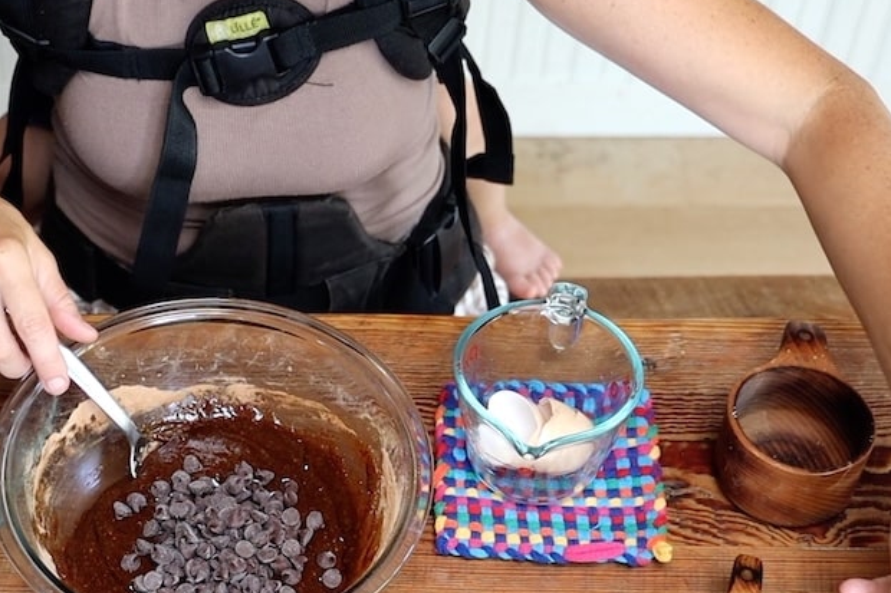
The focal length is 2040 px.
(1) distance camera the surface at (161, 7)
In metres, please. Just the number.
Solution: 1.205
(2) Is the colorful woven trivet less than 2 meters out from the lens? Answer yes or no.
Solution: yes
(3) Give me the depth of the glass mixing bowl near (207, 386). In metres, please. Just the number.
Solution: 1.183
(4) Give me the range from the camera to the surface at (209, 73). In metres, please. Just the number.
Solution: 1.201
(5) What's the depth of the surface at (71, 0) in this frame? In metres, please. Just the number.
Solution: 1.187
